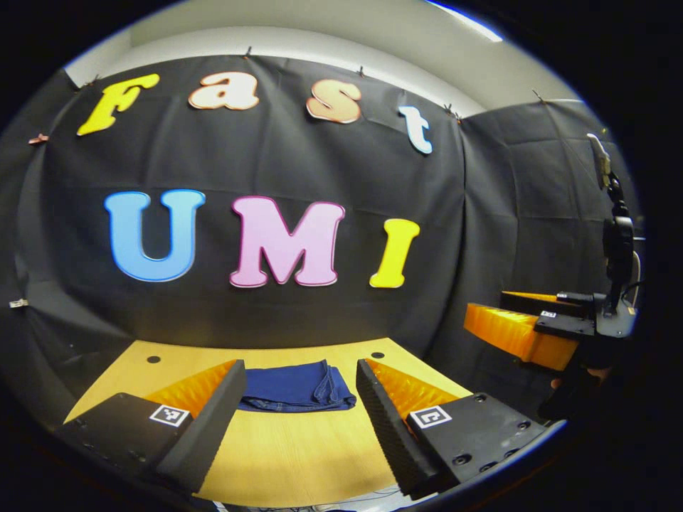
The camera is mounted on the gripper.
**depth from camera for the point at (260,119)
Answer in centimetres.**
49.9 cm.

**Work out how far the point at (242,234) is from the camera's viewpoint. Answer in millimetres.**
541 mm.

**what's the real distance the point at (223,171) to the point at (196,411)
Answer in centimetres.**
59.0 cm.

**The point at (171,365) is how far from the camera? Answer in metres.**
0.511 m.

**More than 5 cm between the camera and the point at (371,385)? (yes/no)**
Yes.

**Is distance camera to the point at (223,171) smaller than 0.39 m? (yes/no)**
No.

